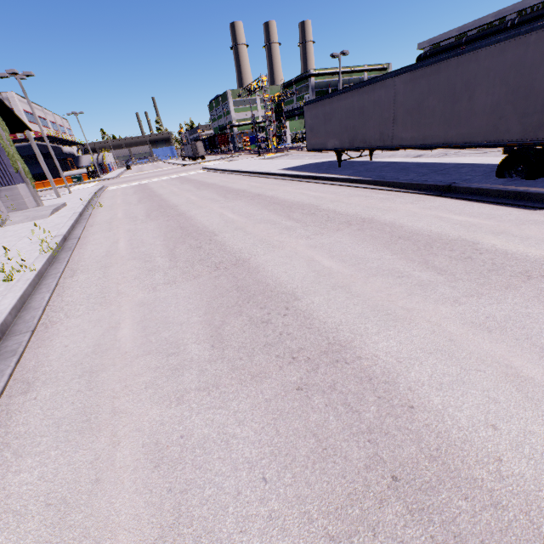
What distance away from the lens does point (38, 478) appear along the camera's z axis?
2.40m

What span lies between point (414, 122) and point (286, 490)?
12.4 metres

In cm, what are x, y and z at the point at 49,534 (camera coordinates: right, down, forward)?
(-164, 194, 201)

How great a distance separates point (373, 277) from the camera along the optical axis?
4.64 meters

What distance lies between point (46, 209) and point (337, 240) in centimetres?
1769

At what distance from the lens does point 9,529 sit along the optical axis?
6.80 feet

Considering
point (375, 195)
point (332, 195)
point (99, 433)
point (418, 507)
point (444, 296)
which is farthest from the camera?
point (332, 195)

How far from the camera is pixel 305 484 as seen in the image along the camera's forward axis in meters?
2.06

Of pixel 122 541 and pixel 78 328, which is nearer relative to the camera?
pixel 122 541

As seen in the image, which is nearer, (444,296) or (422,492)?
(422,492)

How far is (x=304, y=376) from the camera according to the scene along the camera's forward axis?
117 inches

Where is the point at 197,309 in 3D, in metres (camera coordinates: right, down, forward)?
(-1.24, 0.63, 4.53)

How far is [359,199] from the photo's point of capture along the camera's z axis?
31.3ft

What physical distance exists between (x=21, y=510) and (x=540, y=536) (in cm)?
368

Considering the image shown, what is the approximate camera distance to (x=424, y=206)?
25.6 ft

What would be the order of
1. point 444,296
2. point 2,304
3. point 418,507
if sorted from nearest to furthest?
point 418,507 < point 444,296 < point 2,304

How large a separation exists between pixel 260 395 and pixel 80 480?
1.68 m

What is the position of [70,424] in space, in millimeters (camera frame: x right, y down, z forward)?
(-2118, 1601, 2854)

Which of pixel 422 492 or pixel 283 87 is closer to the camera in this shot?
pixel 422 492

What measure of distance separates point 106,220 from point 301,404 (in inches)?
529

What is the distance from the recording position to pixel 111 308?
5.01 meters

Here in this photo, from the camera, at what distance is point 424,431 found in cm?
228

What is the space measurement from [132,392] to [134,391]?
0.03 meters
